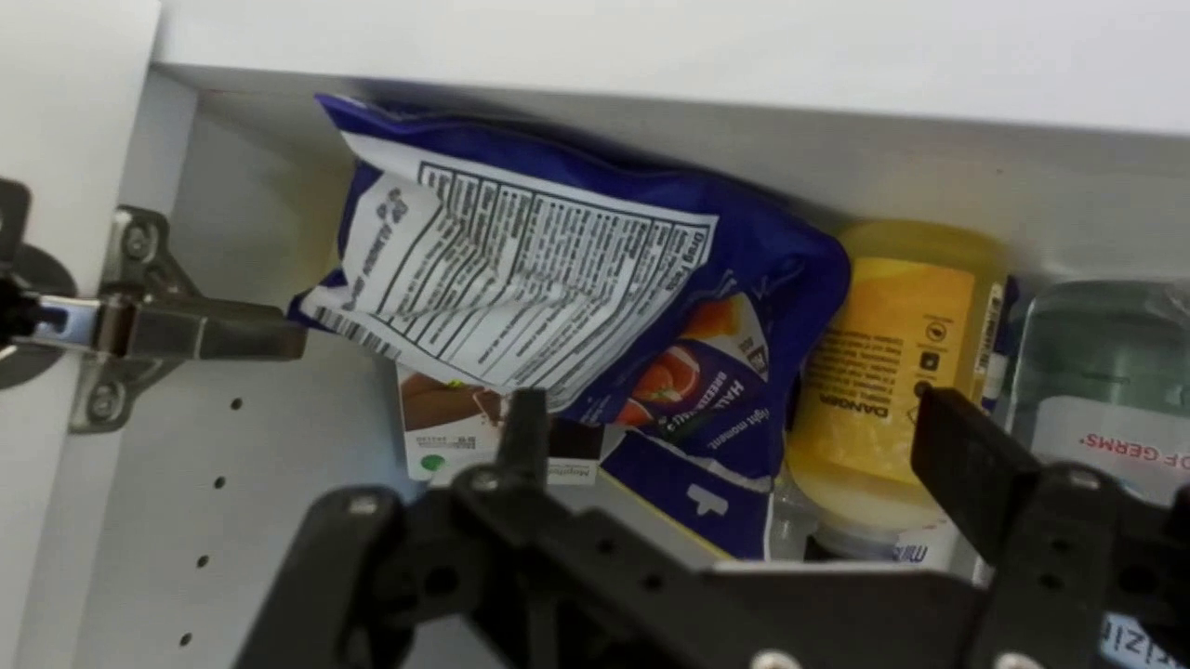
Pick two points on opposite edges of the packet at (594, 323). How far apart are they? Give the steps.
True size ≈ 13.8 cm
Opposite edges: (337, 242), (788, 385)
Apparent size = √((788 - 337)² + (385 - 242)²) = 473 px
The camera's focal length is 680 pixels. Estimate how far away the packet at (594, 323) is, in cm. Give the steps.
Distance = focal length × true size / apparent size = 680 × 13.8 / 473 = 19.8 cm
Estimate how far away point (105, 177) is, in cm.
18.1
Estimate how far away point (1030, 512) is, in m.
0.099
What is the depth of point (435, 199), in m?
0.188
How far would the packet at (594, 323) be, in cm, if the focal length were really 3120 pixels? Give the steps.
Distance = focal length × true size / apparent size = 3120 × 13.8 / 473 = 91.0 cm
